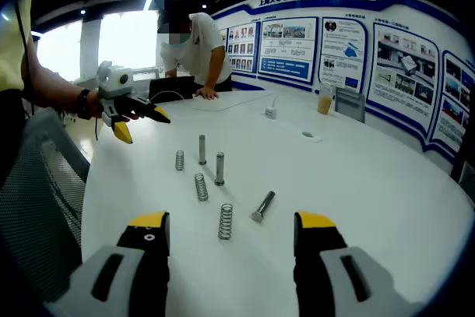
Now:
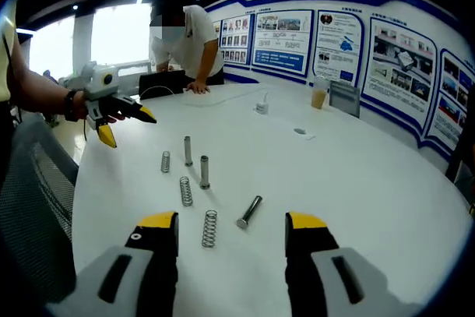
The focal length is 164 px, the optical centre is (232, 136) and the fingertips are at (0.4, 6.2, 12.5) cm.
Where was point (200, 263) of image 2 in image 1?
[214, 256]
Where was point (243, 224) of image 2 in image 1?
[258, 217]
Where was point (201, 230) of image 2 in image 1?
[217, 223]
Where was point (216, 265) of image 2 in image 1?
[230, 258]
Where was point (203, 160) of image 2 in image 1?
[219, 157]
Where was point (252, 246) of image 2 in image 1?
[265, 239]
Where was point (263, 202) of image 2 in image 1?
[276, 197]
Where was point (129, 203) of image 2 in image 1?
[142, 200]
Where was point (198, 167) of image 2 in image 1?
[214, 164]
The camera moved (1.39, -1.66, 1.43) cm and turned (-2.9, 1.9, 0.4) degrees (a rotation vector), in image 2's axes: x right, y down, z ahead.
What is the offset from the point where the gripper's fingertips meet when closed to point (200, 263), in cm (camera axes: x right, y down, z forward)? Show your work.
In image 1: (214, 256)
Lens distortion: too large to triangulate
Depth by eye ≈ 14.3 cm
Right of the camera ≈ -3.7 cm
Down from the camera ≈ 14.5 cm
Offset = (right, down, depth) - fingertips = (-3.7, 14.5, 14.3) - (0.4, 6.2, 12.5) = (-4.1, 8.3, 1.8) cm
Between the fingers? no
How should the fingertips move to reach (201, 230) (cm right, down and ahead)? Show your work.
In image 1: (217, 223)
Lens distortion: too large to triangulate
Depth by eye ≈ 18.5 cm
Right of the camera ≈ -4.1 cm
Down from the camera ≈ 12.3 cm
Offset = (right, down, depth) - fingertips = (-4.1, 12.3, 18.5) - (0.4, 6.2, 12.5) = (-4.5, 6.1, 6.0) cm
Between the fingers? no
